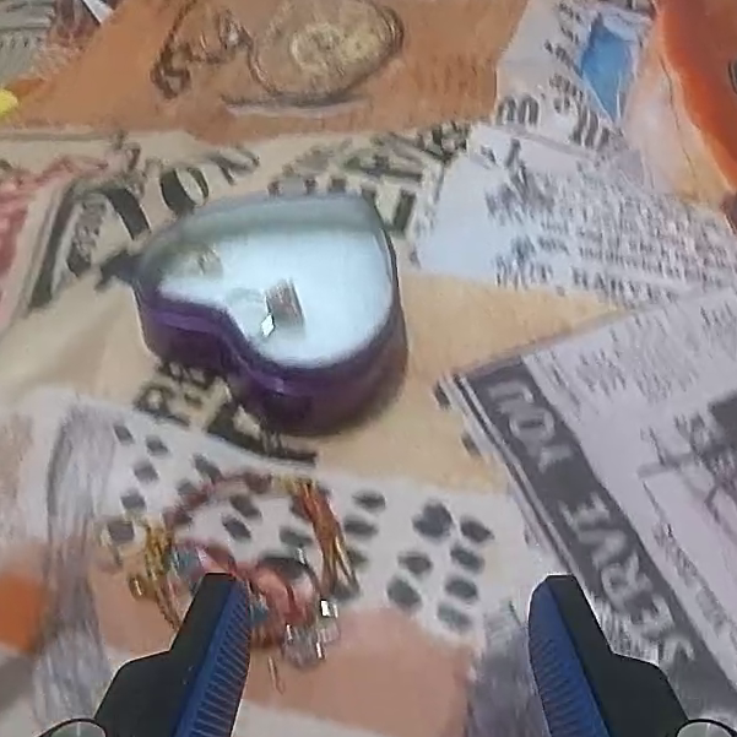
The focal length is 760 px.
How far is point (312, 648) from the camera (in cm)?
20.3
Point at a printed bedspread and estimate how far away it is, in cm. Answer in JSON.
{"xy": [700, 378], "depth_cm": 27.7}
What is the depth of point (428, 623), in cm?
21.0
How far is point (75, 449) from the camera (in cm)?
24.1
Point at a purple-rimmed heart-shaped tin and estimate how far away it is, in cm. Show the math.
Location: (278, 294)
Endpoints: (143, 334), (398, 298)
Span in the image = √((398 - 143)² + (334 - 298)²) = 258 px
Real span ≈ 9.4 cm
Depth = focal length · real span / span in the image = 760 · 9.4 / 258 = 27.7 cm
